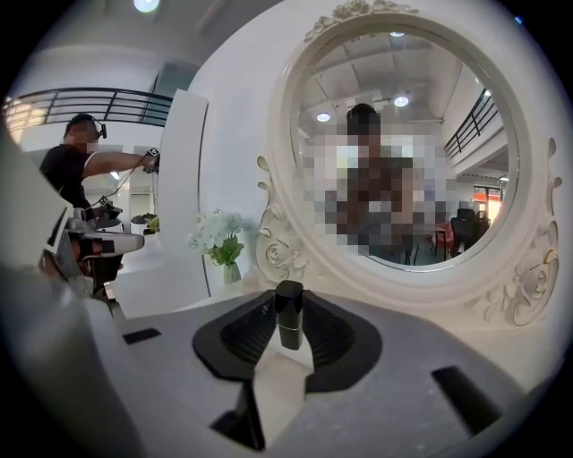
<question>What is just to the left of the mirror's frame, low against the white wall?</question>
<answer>A bunch of pale flowers in a vase</answer>
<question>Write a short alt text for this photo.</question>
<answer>A gripper's wide-angle view of an ornate white oval mirror, with flowers beside it and a person off to the left.</answer>
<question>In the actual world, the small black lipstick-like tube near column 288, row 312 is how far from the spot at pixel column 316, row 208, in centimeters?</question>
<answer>19.5cm.</answer>
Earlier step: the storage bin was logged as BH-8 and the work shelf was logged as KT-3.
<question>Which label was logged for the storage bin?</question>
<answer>The storage bin was logged as BH-8.</answer>
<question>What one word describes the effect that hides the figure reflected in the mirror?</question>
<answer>Pixelated</answer>
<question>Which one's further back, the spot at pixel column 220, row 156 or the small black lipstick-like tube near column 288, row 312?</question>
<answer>The spot at pixel column 220, row 156.</answer>
